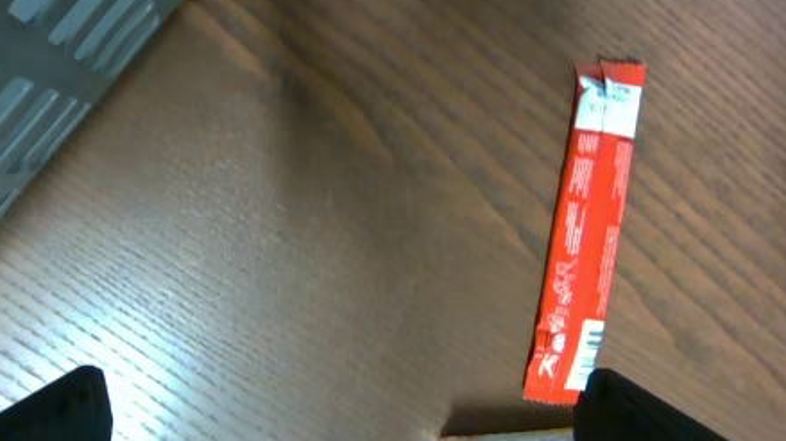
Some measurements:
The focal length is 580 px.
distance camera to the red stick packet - 263 millimetres
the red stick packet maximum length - 156 millimetres
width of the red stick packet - 29 millimetres
